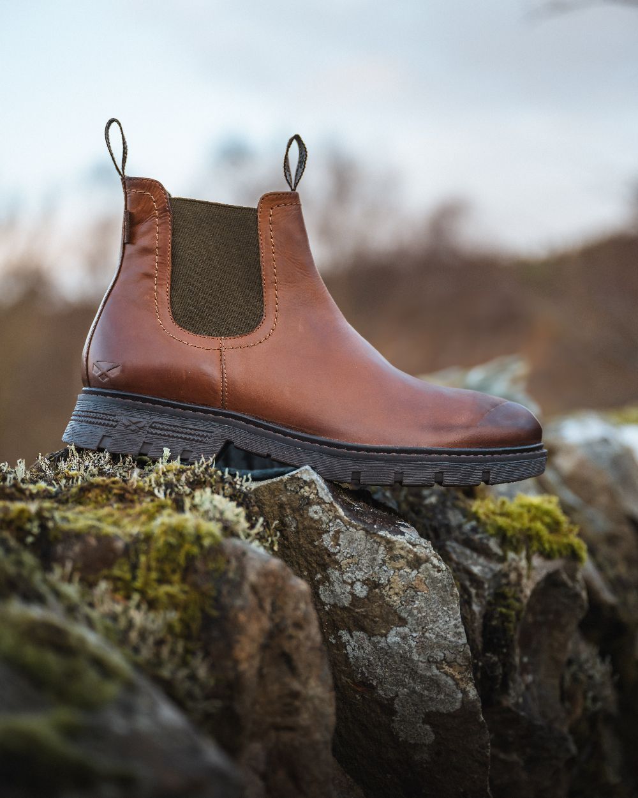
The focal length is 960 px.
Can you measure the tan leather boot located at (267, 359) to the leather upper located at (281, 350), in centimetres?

1.1 centimetres

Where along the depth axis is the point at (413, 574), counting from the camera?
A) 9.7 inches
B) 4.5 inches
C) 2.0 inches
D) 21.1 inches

D

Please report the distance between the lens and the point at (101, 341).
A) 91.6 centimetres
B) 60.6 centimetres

B

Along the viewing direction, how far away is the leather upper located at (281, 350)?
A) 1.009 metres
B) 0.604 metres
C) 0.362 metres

B

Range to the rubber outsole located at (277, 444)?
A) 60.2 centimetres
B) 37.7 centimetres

A

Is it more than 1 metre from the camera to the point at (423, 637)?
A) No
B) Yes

A

